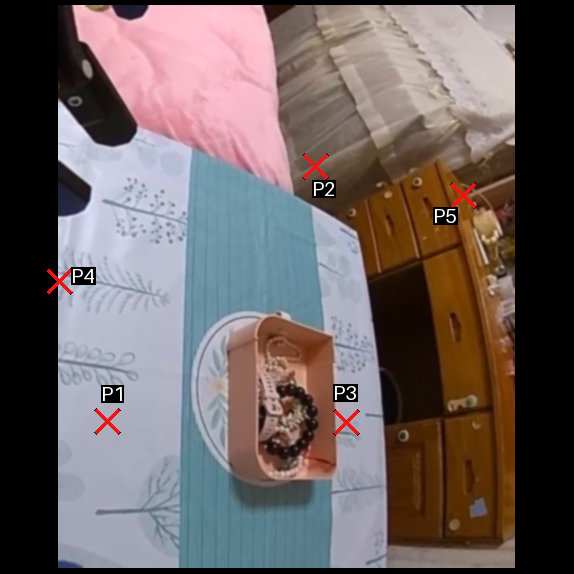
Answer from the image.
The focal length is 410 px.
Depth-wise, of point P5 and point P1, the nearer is point P1.
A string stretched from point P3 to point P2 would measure 122 centimeters.
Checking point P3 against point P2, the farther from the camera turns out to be point P2.
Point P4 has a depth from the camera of 34 centimeters.
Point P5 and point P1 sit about 142 centimeters from each other.
